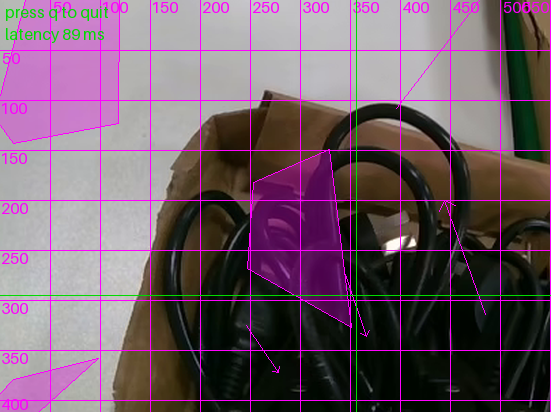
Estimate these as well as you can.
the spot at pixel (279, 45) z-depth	32.6 cm
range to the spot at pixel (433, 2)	36.7 cm
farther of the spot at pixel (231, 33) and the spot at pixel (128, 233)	the spot at pixel (231, 33)
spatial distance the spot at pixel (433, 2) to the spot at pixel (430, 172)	16.8 cm
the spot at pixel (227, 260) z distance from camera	24.1 cm
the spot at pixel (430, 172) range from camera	26.7 cm
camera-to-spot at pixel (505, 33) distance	37.3 cm
